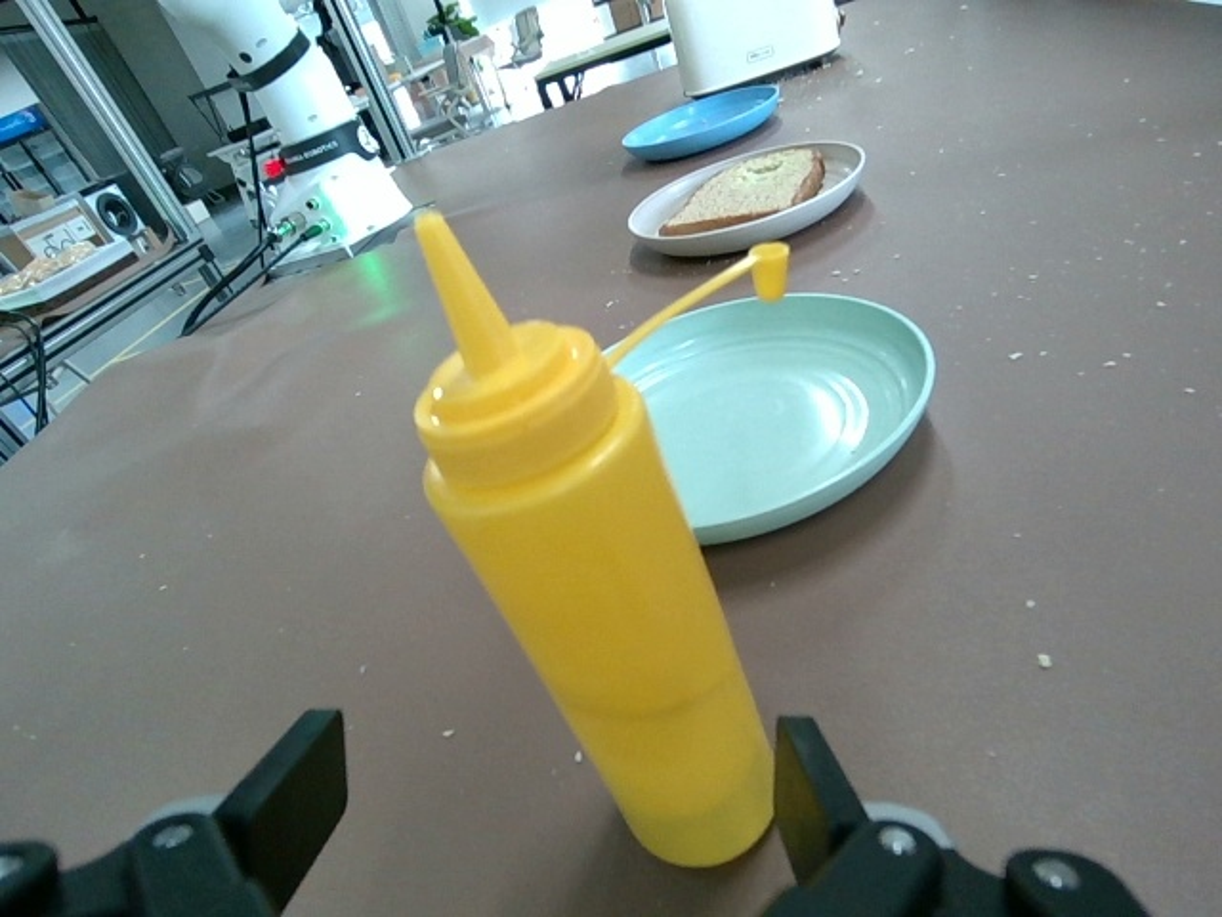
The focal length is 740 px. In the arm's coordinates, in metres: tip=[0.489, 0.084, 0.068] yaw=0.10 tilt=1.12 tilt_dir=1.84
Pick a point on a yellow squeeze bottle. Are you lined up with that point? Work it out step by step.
Yellow squeeze bottle: at (548, 488)
Spot straight below the gripper: (664, 887)
Error right in the picture: about 0.020 m, ignoring height (the point only appears left of the landing spot because of the viewpoint)
Error up in the picture: about 0.003 m
Picture right, in the arm's axes = (cos(yaw), sin(yaw)) = (cos(0.10), sin(0.10)) = (0.995, 0.100)
Picture up, in the arm's axes = (-sin(yaw), cos(yaw)) = (-0.100, 0.995)
Move = error right * picture right + error up * picture up = 0.020 * (0.995, 0.100) + 0.003 * (-0.100, 0.995) = (0.020, 0.005) m
Target = tip + move = (0.489, 0.084) + (0.020, 0.005) = (0.509, 0.089) m
Length of the move = sqrt(0.020^2 + 0.005^2) = 0.021 m
Lined up (within 0.02 m)? 0.021 >= 0.02, so no
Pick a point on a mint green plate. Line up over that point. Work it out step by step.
Mint green plate: at (783, 402)
Spot straight below the gripper: (664, 887)
Error right in the picture: about 0.079 m
Error up in the picture: about 0.222 m
Picture right, in the arm's axes = (cos(yaw), sin(yaw)) = (cos(0.10), sin(0.10)) = (0.995, 0.100)
Picture up, in the arm's axes = (-sin(yaw), cos(yaw)) = (-0.100, 0.995)
Move = error right * picture right + error up * picture up = 0.079 * (0.995, 0.100) + 0.222 * (-0.100, 0.995) = (0.056, 0.229) m
Target = tip + move = (0.489, 0.084) + (0.056, 0.229) = (0.545, 0.313) m
Length of the move = sqrt(0.056^2 + 0.229^2) = 0.236 m
Lined up before moving (within 0.02 m)? 0.236 >= 0.02, so no
